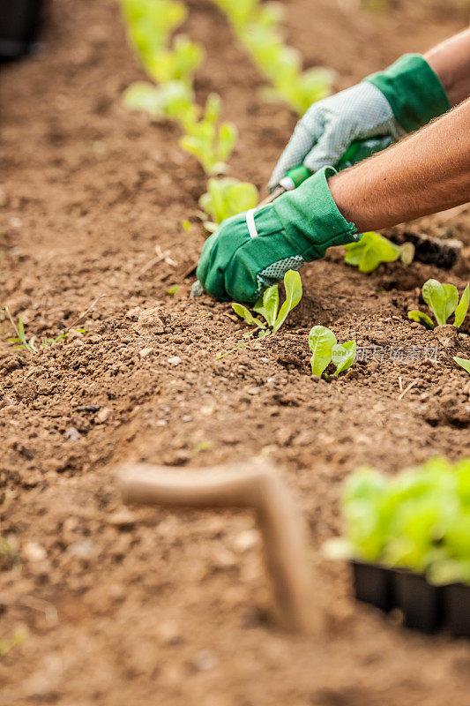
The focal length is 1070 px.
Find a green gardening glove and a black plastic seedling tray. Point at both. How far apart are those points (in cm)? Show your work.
Green gardening glove: pixel (272, 241), depth: about 132.5 cm
Black plastic seedling tray: pixel (414, 598), depth: about 92.5 cm
Offset across the image: about 36.5 cm
Depth offset = 132.5 - 92.5 = 40.0 cm
Distance = sqrt(offset across the image^2 + depth offset^2) = sqrt(36.5^2 + 40.0^2) = 54.2 cm
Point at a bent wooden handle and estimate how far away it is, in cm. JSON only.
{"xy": [241, 495], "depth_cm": 91.6}
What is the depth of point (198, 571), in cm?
97.6
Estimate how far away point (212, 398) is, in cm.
116.2
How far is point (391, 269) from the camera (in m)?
1.523
